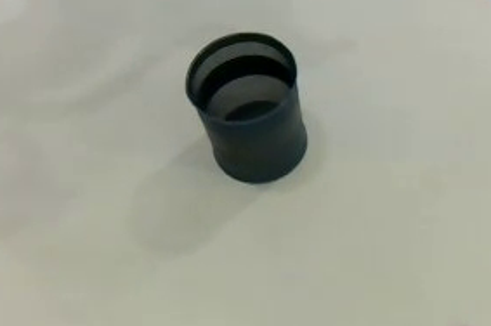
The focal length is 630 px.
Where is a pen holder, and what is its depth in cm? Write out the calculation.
Pixel: (243, 94)
Edge pixels: (223, 37), (283, 174)
Size in the image = √((283 − 223)² + (174 − 37)²) = 150 px
Actual size ≈ 12.0 cm
Depth = focal length × actual size / size in the image = 630 × 12.0 / 150 = 50.4 cm
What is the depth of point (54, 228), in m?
0.54
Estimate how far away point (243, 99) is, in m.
0.53
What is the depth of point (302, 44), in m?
0.58
